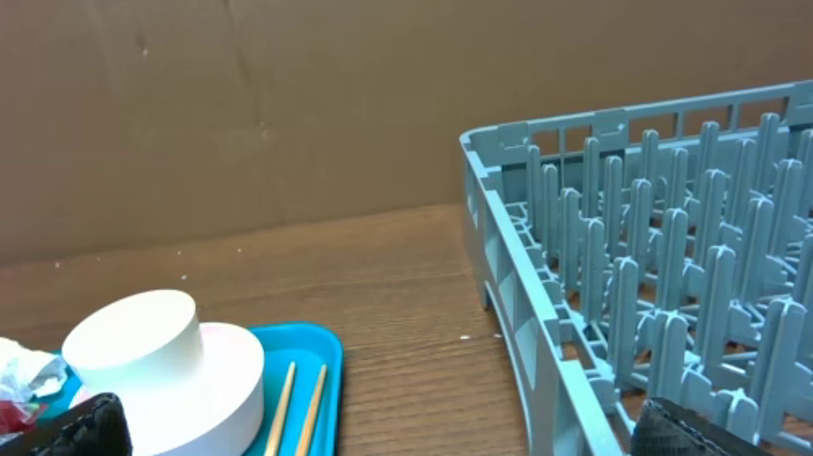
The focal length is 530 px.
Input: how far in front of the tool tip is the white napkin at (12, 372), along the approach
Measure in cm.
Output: around 24.6 cm
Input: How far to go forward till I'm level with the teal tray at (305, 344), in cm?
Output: around 26.5 cm
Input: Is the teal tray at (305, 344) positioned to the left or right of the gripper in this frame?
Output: left
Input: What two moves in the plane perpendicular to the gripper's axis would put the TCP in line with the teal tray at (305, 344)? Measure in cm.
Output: left: 5.8 cm and down: 18.0 cm
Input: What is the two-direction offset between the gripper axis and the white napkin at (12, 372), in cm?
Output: left: 28.2 cm and down: 19.4 cm
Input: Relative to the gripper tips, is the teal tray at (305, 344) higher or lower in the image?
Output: higher
